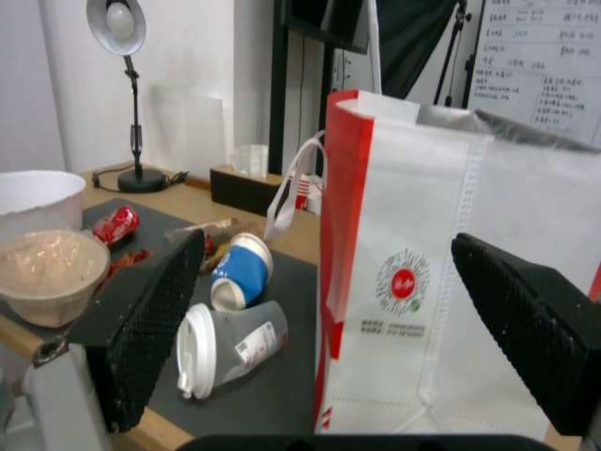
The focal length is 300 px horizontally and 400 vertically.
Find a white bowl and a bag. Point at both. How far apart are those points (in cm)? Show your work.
White bowl: at (53, 270), depth ≈ 53.0 cm
Bag: at (412, 362), depth ≈ 25.9 cm
Gap in the image plane ≈ 53.2 cm
Depth gap = 53.0 − 25.9 = 27.1 cm
Total distance = √(gap in the image plane² + depth gap²) = √(53.2² + 27.1²) = 59.7 cm
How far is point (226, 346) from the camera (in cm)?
37.0
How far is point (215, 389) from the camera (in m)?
0.398
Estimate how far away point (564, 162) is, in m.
0.205
